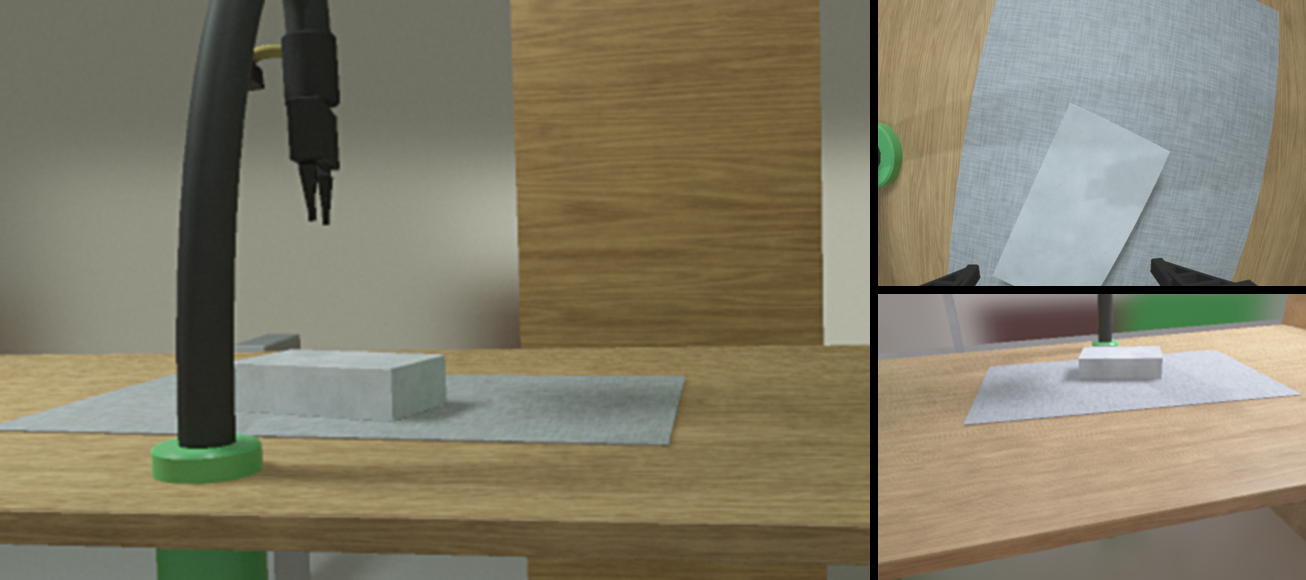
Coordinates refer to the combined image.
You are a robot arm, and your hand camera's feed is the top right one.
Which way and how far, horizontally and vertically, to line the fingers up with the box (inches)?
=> right by 0.7, then up by 0.1
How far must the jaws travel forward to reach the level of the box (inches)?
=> 5.7
